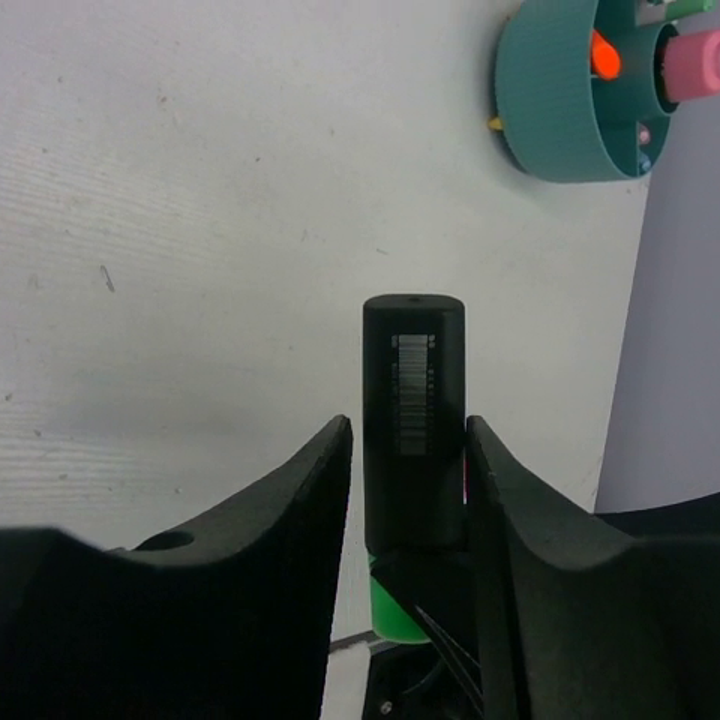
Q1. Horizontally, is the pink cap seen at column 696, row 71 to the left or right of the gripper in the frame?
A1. right

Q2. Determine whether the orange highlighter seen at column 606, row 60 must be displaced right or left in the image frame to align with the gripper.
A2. left

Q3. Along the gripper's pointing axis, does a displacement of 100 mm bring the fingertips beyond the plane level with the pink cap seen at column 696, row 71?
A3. no

